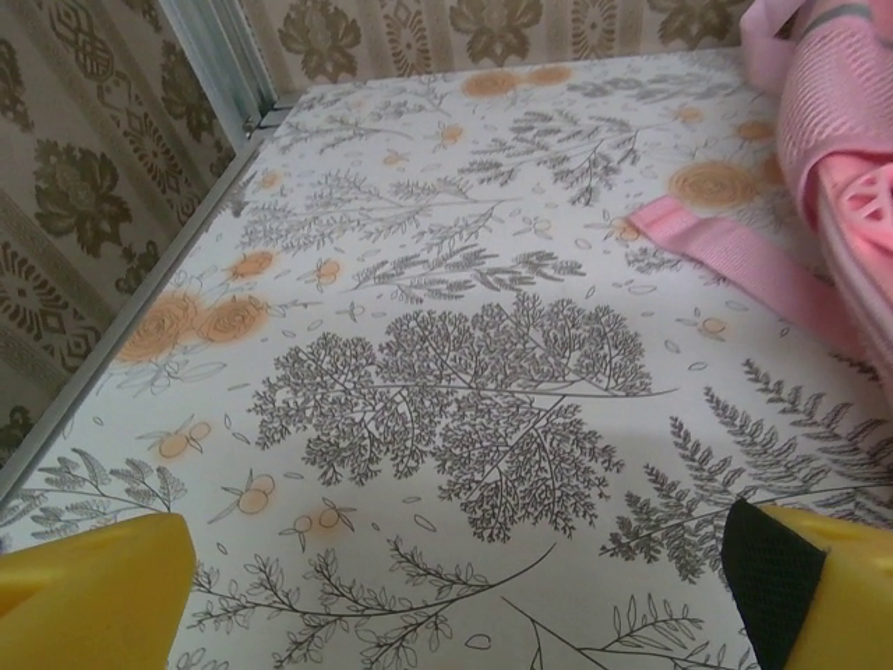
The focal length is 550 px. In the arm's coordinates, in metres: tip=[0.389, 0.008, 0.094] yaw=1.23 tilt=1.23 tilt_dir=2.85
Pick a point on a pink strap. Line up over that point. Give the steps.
Pink strap: pixel (723, 244)
Going straight down, the gripper lands at: (502, 654)
Error right in the picture ≈ 0.107 m
Error up in the picture ≈ 0.150 m
Picture right, in the arm's axes = (cos(yaw), sin(yaw)) = (cos(1.23), sin(1.23)) = (0.334, 0.942)
Picture up, in the arm's axes = (-sin(yaw), cos(yaw)) = (-0.942, 0.334)
Move = error right * picture right + error up * picture up = 0.107 * (0.334, 0.942) + 0.150 * (-0.942, 0.334) = (-0.106, 0.151) m
Target = tip + move = (0.389, 0.008) + (-0.106, 0.151) = (0.283, 0.159) m
Distance to move = sqrt((-0.106)^2 + 0.151^2) = 0.184 m
Lined up already (within 0.02 m)? 0.184 >= 0.02, so no
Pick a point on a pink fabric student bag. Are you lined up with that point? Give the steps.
Pink fabric student bag: pixel (832, 73)
Going straight down, the gripper lands at: (502, 654)
Error right in the picture ≈ 0.147 m
Error up in the picture ≈ 0.180 m
Picture right, in the arm's axes = (cos(yaw), sin(yaw)) = (cos(1.23), sin(1.23)) = (0.334, 0.942)
Picture up, in the arm's axes = (-sin(yaw), cos(yaw)) = (-0.942, 0.334)
Move = error right * picture right + error up * picture up = 0.147 * (0.334, 0.942) + 0.180 * (-0.942, 0.334) = (-0.120, 0.199) m
Target = tip + move = (0.389, 0.008) + (-0.120, 0.199) = (0.269, 0.207) m
Distance to move = sqrt((-0.120)^2 + 0.199^2) = 0.232 m
Lined up (within 0.02 m)? 0.232 >= 0.02, so no
